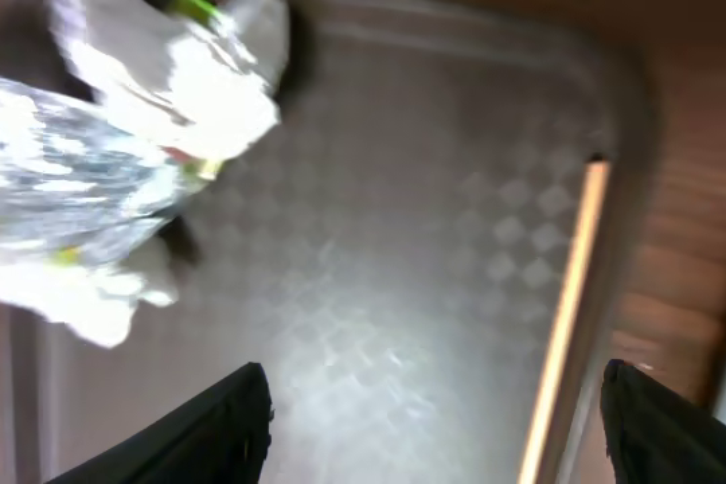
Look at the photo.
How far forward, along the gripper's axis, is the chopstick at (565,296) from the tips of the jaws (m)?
0.107
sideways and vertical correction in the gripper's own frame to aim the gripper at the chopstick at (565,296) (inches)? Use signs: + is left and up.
(-2.6, -1.6)
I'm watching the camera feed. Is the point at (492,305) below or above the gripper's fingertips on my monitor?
above
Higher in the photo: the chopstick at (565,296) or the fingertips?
the chopstick at (565,296)
